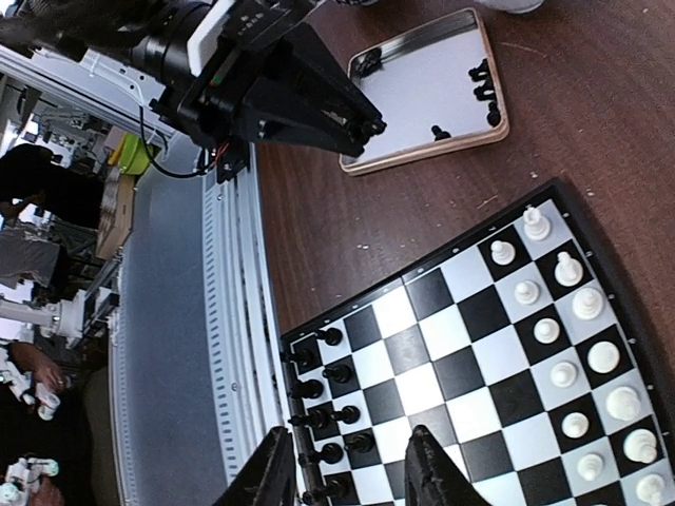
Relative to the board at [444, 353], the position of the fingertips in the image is lower.
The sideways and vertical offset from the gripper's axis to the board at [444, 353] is 7 centimeters to the right and 8 centimeters down.
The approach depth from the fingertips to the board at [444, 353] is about 13 centimeters.
